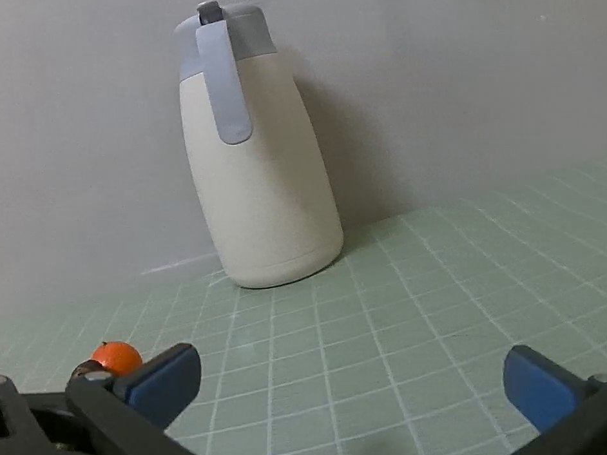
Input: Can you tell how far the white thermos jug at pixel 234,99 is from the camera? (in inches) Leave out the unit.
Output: 13.6
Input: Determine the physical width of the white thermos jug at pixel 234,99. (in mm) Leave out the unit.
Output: 117
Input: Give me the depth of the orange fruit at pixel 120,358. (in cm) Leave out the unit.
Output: 30.1
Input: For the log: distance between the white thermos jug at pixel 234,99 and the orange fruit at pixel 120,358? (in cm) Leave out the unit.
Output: 20.9
